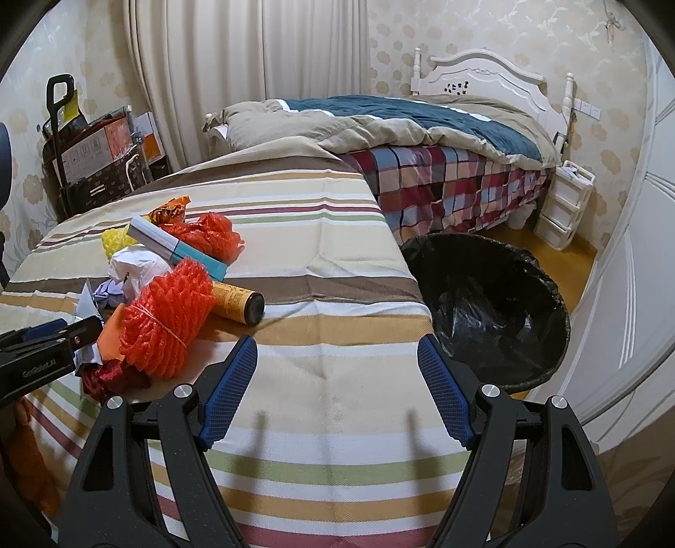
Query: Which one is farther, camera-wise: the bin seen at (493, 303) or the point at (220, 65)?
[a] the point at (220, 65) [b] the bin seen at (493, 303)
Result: a
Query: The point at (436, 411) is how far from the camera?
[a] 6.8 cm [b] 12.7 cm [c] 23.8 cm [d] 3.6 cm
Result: b
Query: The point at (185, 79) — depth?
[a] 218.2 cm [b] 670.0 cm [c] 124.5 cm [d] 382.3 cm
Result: c
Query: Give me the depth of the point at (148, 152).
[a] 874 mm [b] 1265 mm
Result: b
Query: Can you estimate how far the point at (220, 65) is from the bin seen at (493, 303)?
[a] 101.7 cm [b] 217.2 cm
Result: b
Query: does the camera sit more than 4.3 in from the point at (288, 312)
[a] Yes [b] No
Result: a
